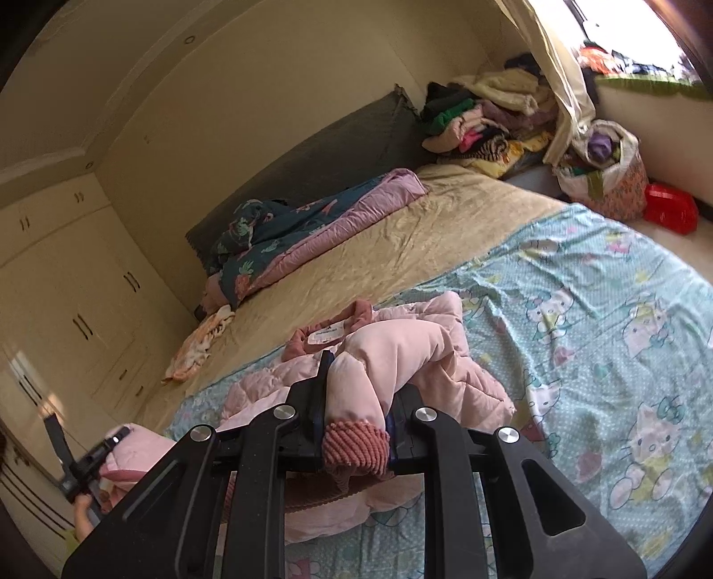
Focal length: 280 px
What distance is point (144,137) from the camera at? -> 67.8 in
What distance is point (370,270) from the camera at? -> 33.1 in
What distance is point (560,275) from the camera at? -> 14.7 in
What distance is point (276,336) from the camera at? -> 32.5 in
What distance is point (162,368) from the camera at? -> 79.2 in
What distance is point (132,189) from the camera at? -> 76.9 in
